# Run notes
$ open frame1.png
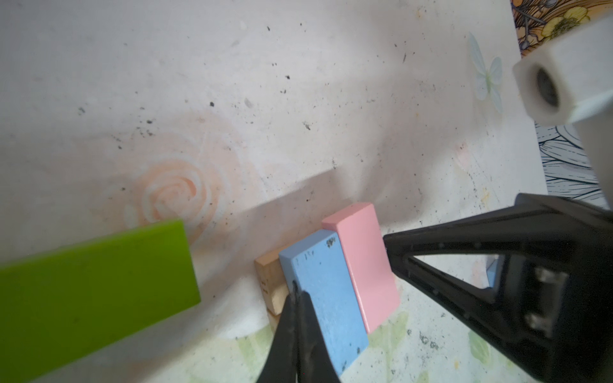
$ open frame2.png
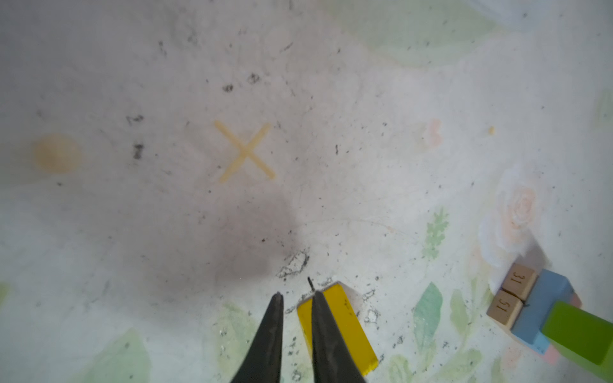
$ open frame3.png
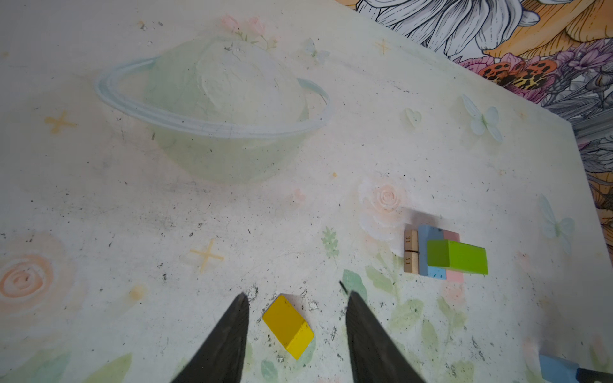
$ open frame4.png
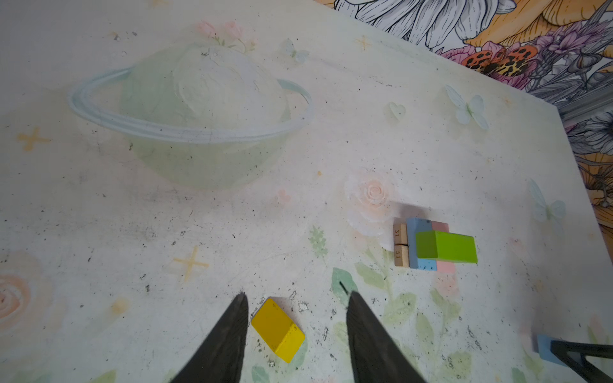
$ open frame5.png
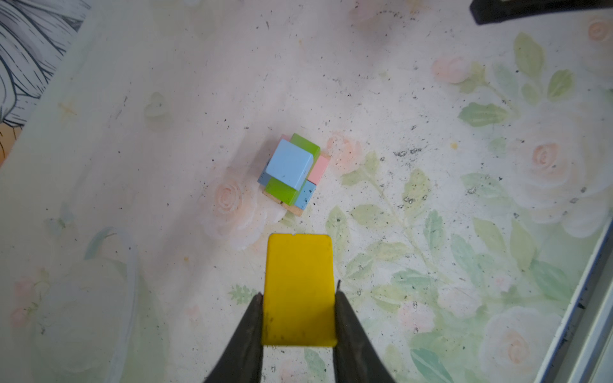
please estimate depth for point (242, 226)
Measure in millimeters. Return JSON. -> {"estimate_mm": 266}
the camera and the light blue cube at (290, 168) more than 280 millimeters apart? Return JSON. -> {"estimate": false}
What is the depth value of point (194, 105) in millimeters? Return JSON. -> {"estimate_mm": 288}
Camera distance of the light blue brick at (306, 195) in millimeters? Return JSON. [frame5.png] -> {"estimate_mm": 232}
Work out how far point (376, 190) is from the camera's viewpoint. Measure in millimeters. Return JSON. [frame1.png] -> {"estimate_mm": 167}
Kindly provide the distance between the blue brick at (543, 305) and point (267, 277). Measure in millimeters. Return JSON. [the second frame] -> {"estimate_mm": 232}
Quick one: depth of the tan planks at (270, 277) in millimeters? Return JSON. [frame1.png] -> {"estimate_mm": 106}
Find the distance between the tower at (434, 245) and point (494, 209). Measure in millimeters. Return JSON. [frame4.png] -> {"estimate_mm": 232}
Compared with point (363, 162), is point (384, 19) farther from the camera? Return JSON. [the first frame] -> {"estimate": true}
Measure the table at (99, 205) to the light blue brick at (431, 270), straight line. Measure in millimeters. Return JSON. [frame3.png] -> {"estimate_mm": 366}
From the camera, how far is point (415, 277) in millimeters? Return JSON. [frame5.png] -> {"estimate_mm": 242}
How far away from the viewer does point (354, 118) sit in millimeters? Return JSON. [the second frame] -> {"estimate_mm": 114}
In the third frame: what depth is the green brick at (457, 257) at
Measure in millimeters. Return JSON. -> {"estimate_mm": 245}
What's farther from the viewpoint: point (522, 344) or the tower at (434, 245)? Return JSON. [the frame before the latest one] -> {"estimate": "point (522, 344)"}
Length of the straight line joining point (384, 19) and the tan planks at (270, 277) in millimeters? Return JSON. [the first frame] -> {"estimate_mm": 216}
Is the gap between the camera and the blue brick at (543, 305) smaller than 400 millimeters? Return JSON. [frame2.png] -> {"estimate": true}
